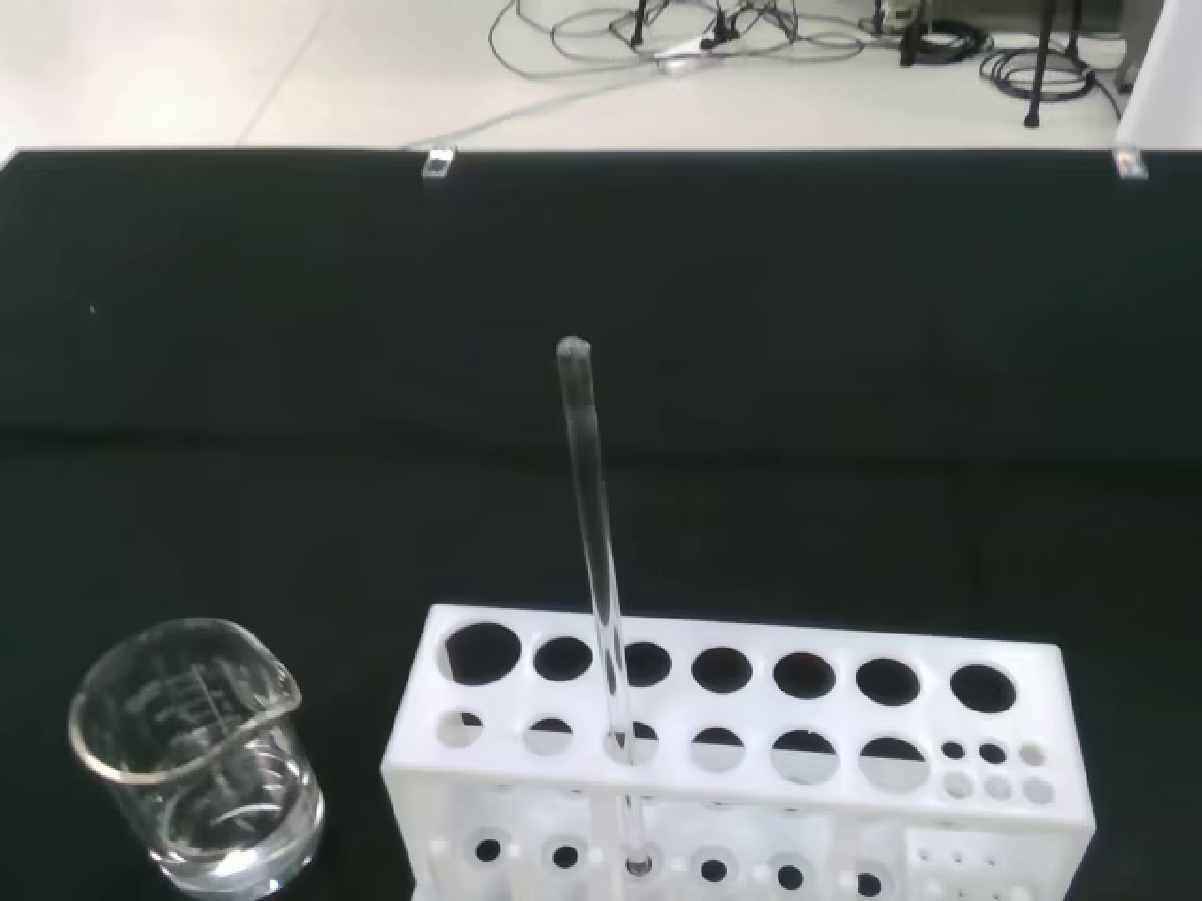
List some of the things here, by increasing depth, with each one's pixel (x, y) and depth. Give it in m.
1. glass stirring rod: [573, 353], 0.285 m
2. white test tube rack: [772, 763], 0.382 m
3. glass beaker: [186, 725], 0.449 m
4. black cable: [1011, 72], 2.614 m
5. black cable: [968, 40], 2.732 m

